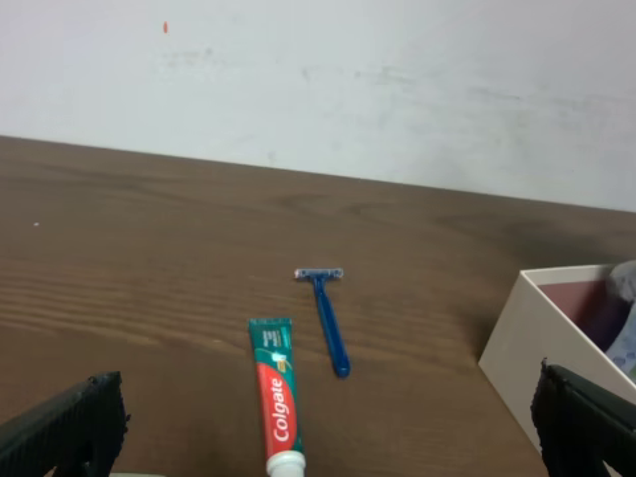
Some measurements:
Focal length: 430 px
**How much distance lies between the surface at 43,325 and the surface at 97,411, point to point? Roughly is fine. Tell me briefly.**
Roughly 11 in.

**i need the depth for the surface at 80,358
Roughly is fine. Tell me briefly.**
12 in, roughly.

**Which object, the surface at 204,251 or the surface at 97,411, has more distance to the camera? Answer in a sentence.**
The surface at 204,251 lies farther out.

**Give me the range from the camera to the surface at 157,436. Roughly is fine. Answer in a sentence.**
It's roughly 10 in from the lens.

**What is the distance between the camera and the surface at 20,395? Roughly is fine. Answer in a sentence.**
Its depth is about 11 in.

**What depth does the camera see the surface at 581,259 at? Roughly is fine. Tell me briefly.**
20 in or so.

